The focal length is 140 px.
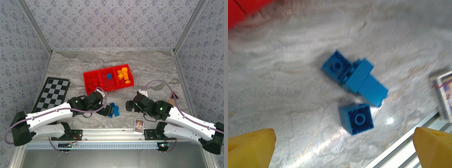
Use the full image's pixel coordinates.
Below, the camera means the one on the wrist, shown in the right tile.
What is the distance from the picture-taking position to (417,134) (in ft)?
0.289

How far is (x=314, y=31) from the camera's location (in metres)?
0.206

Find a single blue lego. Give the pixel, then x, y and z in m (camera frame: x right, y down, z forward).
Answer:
(357, 119), at (0.021, 0.046, 0.178)

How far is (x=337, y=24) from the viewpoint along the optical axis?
8.54 inches

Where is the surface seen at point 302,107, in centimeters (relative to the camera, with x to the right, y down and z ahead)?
(-5.5, 3.2, 19.3)

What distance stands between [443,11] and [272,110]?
37.3cm

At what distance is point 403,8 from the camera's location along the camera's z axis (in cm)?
25.7

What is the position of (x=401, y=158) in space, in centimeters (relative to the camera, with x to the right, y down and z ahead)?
(10.2, 12.7, 23.3)

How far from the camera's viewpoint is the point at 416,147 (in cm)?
9.0

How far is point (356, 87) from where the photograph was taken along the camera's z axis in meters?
0.184

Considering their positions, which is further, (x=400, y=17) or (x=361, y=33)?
(x=400, y=17)

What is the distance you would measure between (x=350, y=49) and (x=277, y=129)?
0.521 feet

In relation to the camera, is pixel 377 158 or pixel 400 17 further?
pixel 400 17

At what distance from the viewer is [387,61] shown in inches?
9.36

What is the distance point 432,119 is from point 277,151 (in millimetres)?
269

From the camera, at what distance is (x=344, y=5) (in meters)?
0.223

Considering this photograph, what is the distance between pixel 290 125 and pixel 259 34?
13.1cm

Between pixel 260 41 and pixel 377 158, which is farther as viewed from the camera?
pixel 377 158
